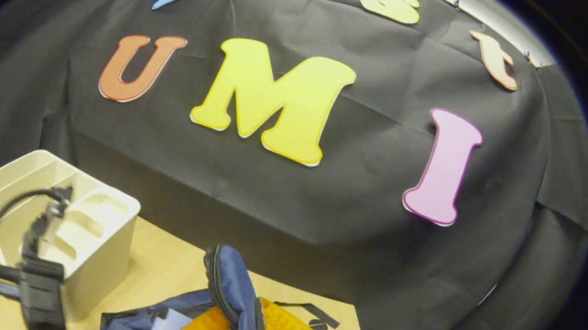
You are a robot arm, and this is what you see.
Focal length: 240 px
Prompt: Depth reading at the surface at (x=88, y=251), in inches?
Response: 7.4 inches.

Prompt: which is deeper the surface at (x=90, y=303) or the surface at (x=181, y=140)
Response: The surface at (x=181, y=140).

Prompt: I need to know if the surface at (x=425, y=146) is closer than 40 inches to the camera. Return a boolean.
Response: True

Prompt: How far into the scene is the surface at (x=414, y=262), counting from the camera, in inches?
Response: 19.6 inches.

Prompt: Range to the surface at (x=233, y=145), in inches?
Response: 21.4 inches.

